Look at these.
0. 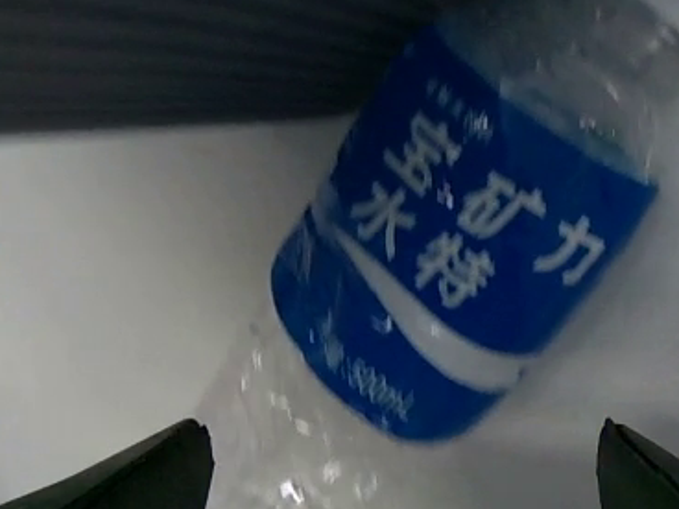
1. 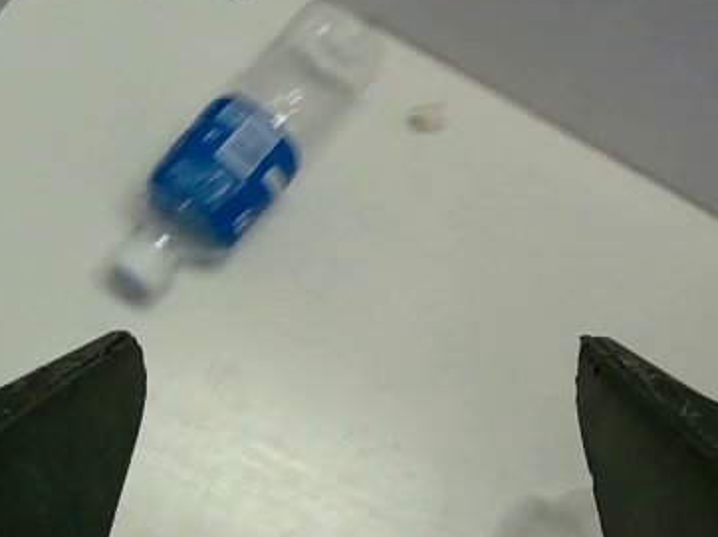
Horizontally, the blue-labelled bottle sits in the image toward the left.
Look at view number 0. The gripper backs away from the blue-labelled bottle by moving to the left.
